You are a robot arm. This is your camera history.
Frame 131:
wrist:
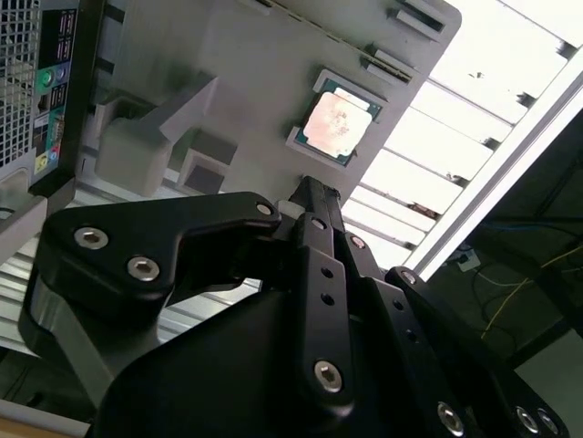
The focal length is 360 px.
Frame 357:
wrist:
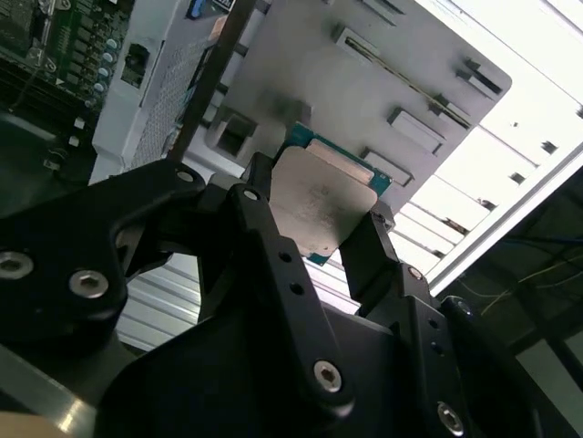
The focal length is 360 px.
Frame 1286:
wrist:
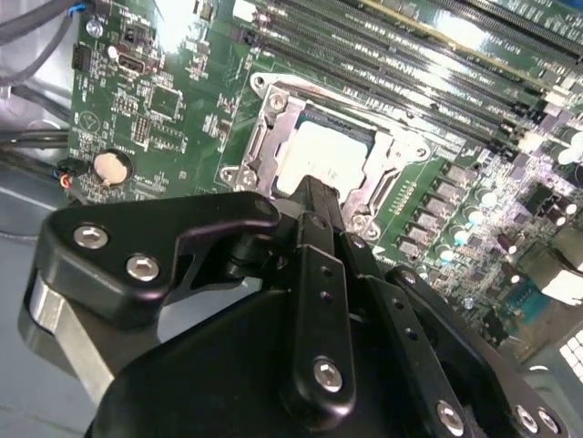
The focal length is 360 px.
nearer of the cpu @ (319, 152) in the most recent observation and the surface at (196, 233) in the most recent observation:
the surface at (196, 233) in the most recent observation
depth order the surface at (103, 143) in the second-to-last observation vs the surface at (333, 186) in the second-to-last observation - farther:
the surface at (103, 143) in the second-to-last observation
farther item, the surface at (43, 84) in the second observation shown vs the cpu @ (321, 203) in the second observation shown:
the surface at (43, 84) in the second observation shown
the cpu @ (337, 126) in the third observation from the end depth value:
10.9 in
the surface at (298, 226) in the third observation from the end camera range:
4.7 in
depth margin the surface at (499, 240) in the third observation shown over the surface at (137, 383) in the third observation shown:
6.4 in
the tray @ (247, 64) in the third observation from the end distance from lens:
10.6 in
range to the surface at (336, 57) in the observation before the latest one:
12.4 in
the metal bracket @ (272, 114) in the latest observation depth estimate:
7.6 in
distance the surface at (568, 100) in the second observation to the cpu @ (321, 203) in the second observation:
13.0 in
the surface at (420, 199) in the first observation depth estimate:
13.1 in
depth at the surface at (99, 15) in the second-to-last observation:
11.6 in
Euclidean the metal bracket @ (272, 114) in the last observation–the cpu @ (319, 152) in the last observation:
1.3 in
